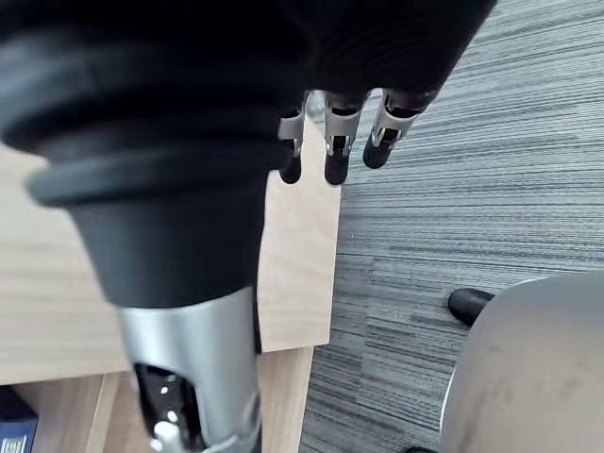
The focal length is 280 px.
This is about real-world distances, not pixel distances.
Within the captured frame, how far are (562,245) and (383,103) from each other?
57.6cm

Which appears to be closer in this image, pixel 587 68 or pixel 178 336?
pixel 178 336

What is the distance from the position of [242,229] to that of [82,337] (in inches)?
10.68

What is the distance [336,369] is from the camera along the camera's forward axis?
0.644 meters

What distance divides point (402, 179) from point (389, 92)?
2.023 feet

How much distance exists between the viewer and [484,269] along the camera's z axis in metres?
0.546

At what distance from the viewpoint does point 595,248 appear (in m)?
0.468

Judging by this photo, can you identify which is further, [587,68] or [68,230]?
[587,68]

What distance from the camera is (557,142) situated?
0.533 m

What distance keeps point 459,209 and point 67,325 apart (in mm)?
660

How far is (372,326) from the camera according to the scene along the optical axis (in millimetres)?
628

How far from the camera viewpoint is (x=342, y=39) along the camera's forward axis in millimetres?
62

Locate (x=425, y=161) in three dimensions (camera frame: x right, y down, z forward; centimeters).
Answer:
(30.5, -17.7, 65.7)

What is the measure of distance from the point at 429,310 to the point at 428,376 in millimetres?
125

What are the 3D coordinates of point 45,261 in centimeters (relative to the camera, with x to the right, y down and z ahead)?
(-20.0, 1.9, 22.8)

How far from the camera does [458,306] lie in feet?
1.754

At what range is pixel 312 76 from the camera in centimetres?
7.2

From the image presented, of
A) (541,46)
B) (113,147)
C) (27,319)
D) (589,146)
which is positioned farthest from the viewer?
(541,46)

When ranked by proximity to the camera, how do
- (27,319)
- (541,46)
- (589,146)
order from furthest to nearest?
1. (541,46)
2. (589,146)
3. (27,319)

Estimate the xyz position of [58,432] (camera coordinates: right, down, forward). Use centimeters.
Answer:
(-27.0, 22.4, 31.9)

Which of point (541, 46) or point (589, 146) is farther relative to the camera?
point (541, 46)

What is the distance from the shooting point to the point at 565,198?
0.506m

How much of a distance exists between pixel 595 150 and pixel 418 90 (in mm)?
663
